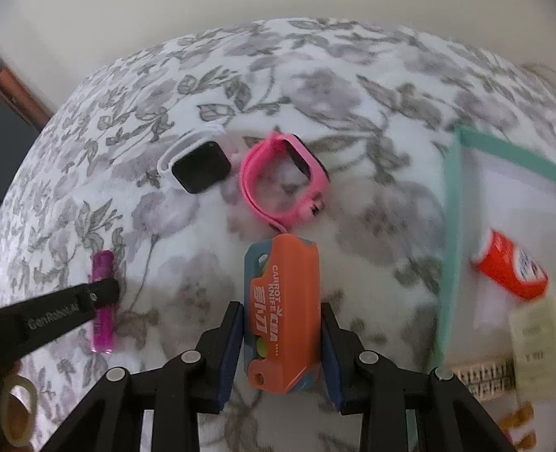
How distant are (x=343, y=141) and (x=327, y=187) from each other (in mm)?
41

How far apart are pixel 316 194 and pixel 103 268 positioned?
16.6 cm

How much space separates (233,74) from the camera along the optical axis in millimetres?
243

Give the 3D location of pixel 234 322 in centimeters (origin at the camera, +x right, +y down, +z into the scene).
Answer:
(-1.7, 3.8, 9.6)

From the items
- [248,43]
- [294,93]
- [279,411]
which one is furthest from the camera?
[248,43]

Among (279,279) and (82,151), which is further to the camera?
(82,151)

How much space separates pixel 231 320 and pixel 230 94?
0.213 metres

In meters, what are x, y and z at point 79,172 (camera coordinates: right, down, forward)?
(-0.251, -0.072, 0.250)

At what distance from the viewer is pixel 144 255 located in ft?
0.557

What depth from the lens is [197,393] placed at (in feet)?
0.198

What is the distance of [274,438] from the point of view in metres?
0.103

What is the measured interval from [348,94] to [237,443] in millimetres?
261

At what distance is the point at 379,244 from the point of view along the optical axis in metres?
0.136

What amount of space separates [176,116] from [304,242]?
0.208 metres

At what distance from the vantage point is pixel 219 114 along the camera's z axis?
214 mm

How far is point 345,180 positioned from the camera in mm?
157

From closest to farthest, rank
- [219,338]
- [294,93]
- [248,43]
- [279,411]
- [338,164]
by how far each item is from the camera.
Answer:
[219,338] < [279,411] < [338,164] < [294,93] < [248,43]

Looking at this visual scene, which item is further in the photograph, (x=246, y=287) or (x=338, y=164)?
(x=338, y=164)

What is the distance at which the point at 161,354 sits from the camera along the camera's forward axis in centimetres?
13.6

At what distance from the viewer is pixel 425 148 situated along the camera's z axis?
15.4cm

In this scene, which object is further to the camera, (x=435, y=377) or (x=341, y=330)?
(x=341, y=330)

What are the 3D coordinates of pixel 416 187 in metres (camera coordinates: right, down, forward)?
(0.087, -0.025, 0.144)

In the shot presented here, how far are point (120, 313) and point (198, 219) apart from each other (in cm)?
9.3
